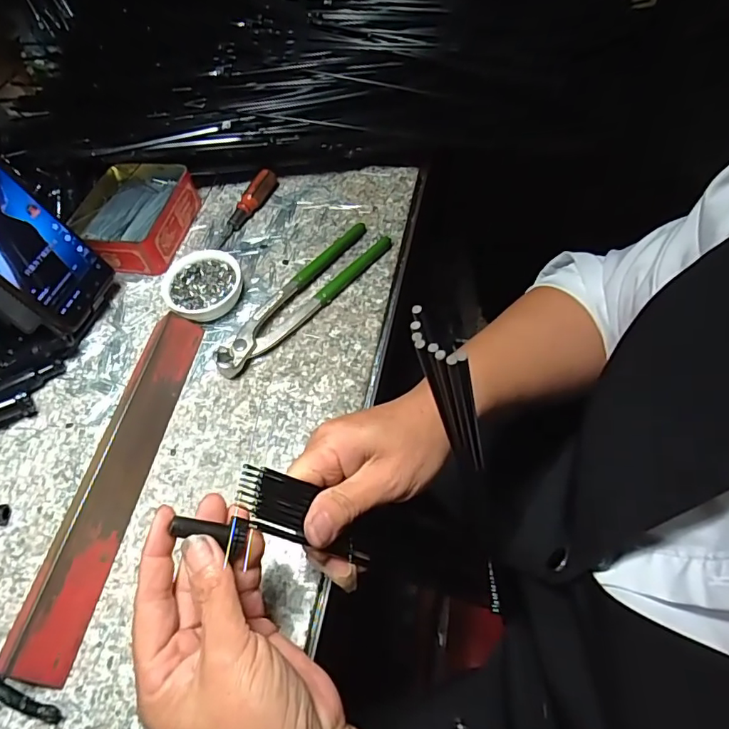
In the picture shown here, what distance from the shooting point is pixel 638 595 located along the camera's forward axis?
0.268m

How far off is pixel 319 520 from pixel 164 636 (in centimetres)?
9.0

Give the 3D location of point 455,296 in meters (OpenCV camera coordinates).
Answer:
(0.169, -0.137, 0.979)

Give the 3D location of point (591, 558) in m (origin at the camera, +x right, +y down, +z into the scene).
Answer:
(0.114, 0.097, 0.292)

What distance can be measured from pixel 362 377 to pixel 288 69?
0.332m

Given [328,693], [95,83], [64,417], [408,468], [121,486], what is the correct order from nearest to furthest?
[328,693], [408,468], [121,486], [64,417], [95,83]

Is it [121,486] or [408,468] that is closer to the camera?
[408,468]

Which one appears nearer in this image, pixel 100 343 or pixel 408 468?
pixel 408 468

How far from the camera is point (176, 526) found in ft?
0.838

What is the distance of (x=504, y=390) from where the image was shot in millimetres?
355

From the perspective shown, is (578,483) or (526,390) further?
(526,390)

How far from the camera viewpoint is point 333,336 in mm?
429

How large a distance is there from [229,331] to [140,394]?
94 millimetres

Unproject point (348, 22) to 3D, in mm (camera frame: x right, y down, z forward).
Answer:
(-17, -346, 463)

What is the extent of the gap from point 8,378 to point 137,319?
0.118m

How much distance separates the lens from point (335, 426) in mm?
298

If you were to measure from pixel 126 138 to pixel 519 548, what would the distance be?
1.706ft

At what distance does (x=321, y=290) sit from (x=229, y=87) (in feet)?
0.822

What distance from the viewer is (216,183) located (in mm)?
546

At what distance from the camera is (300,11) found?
469mm

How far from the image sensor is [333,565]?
0.298 m

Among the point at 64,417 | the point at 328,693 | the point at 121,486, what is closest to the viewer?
the point at 328,693

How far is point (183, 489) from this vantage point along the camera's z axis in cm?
36.5
